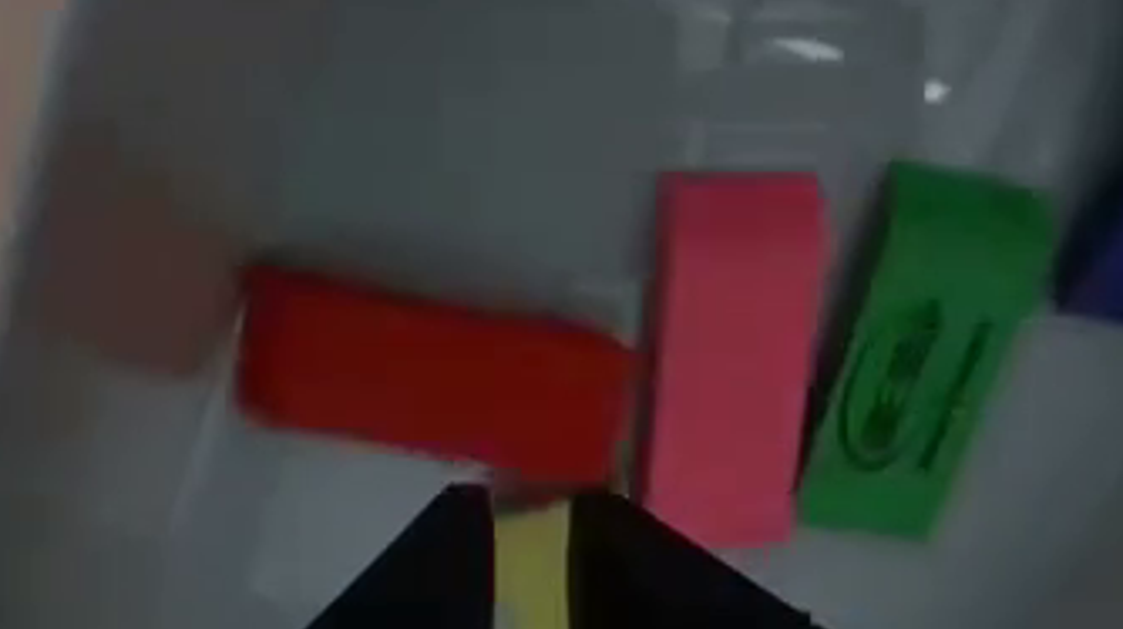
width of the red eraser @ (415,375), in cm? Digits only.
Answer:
1.9
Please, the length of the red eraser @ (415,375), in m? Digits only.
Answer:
0.048
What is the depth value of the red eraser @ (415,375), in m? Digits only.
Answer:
0.134
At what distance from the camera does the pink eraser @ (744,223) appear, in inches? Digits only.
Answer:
4.9
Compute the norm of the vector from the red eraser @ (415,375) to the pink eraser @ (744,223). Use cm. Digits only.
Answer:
4.3
